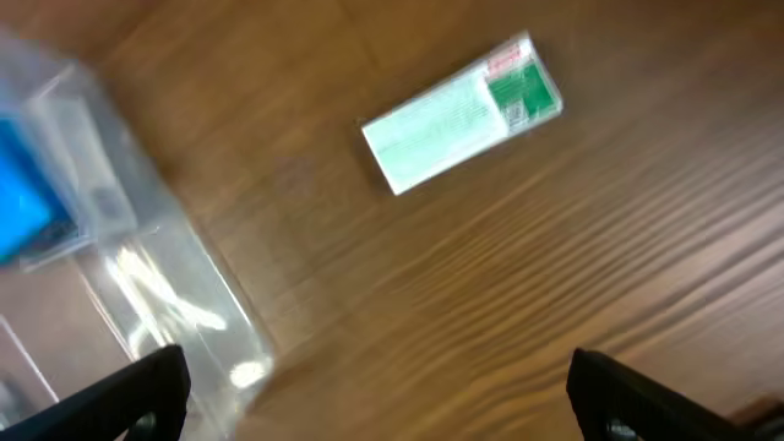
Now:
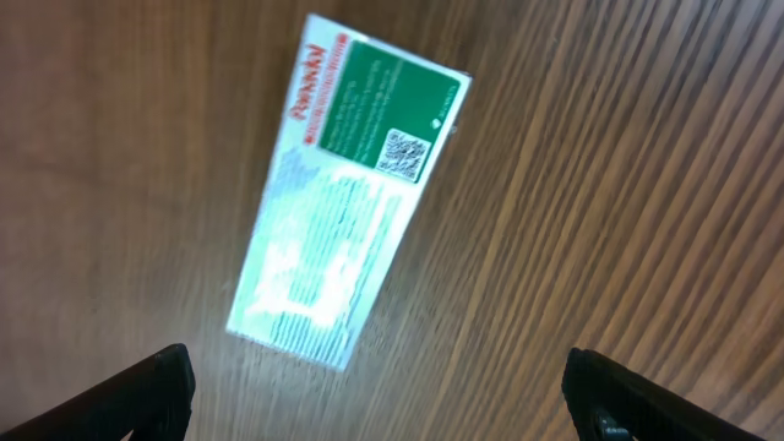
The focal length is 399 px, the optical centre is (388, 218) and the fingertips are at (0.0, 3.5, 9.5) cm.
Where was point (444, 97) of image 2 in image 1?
[544, 105]
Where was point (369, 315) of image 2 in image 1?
[438, 173]
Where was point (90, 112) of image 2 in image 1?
out of view
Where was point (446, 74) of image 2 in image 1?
[553, 98]
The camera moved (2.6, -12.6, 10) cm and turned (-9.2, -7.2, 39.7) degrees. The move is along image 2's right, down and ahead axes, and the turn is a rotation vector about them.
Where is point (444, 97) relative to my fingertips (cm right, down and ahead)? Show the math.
In image 1: (544, 105)
Lens distortion: small
Without the rotation = (544, 105) rotated by (9.2, 7.2, -39.7) degrees = (468, -74)
Disparity in y = -74 - 97 = -171 px
Pixels from centre = -74 - 218 = -292 px
Depth = (focal length * move down - pixels from centre * move ahead) / disparity = (399 * (-12.6) - (-292) * 10) / (-171) = (-5027.4 - (-2920)) / (-171) = -2107.4 / (-171) = 12.3 cm
Right of the camera = (x - centre x) * depth / focal length = (444 - 388) * 12.3 / 399 = 1.7 cm
Down from the camera = (y - centre y) * depth / focal length = (97 - 218) * 12.3 / 399 = -3.7 cm
Offset = (right, down, depth) - fingertips = (1.7, -3.7, 12.3) - (0.0, 3.5, 9.5) = (1.7, -7.2, 2.8) cm
Between the fingers? no
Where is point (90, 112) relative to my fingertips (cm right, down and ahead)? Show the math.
In image 1: out of view, so can't triangulate
Depth ~ 16.0 cm
Right of the camera ~ -12.1 cm
Down from the camera ~ -4.3 cm
Offset = (right, down, depth) - fingertips = (-12.1, -4.3, 16.0) - (0.0, 3.5, 9.5) = (-12.1, -7.8, 6.5) cm
Between the fingers? no
